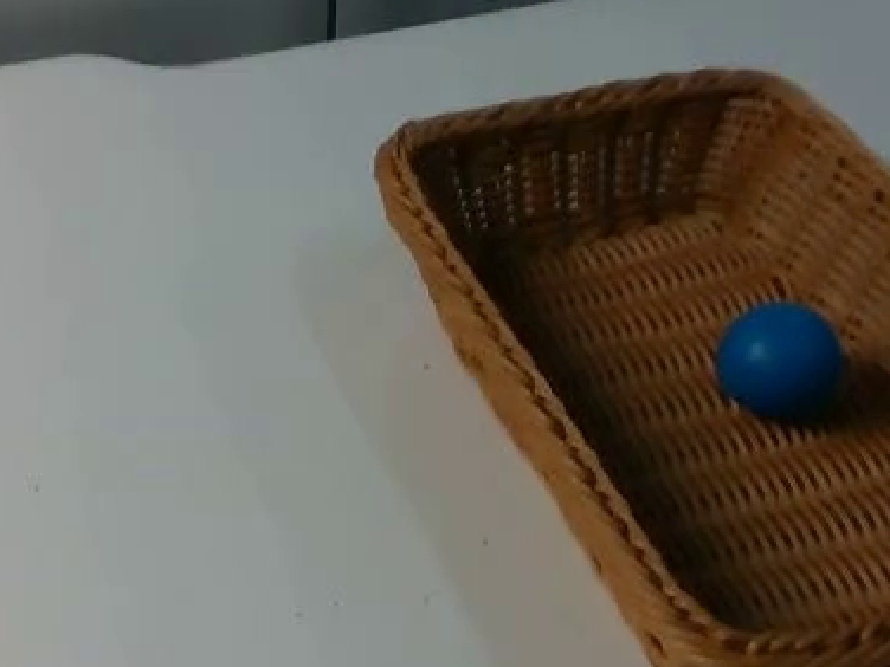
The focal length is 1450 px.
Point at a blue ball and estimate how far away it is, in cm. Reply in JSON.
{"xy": [779, 351], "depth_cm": 54.0}
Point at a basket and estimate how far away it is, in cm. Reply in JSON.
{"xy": [590, 230], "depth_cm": 64.3}
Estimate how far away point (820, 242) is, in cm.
60.8
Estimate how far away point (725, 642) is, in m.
0.425
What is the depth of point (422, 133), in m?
0.600
